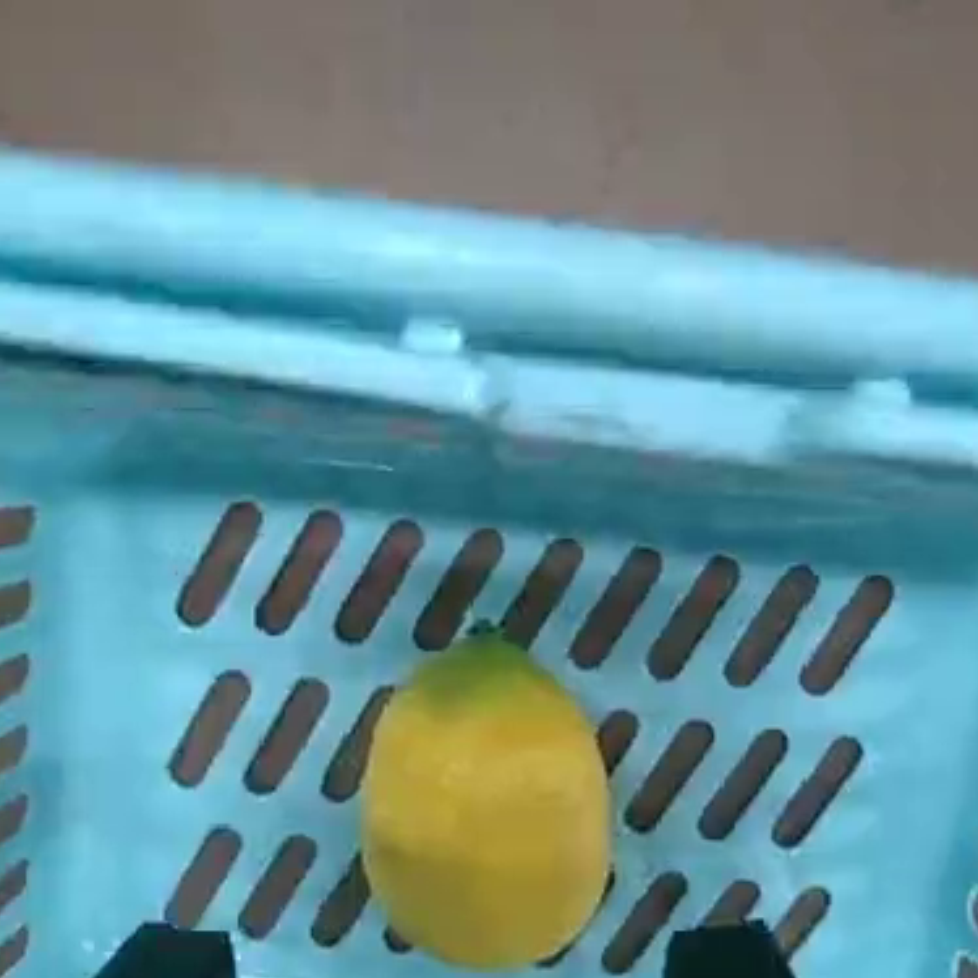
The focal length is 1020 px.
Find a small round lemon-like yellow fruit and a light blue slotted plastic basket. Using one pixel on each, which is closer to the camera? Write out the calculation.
Small round lemon-like yellow fruit: pixel (485, 806), depth ≈ 23.5 cm
Light blue slotted plastic basket: pixel (464, 278), depth ≈ 9.4 cm
Depths: 9.4 < 23.5
Answer: light blue slotted plastic basket
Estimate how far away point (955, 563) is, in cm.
27.7
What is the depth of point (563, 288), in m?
0.10
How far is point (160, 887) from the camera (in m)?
0.30
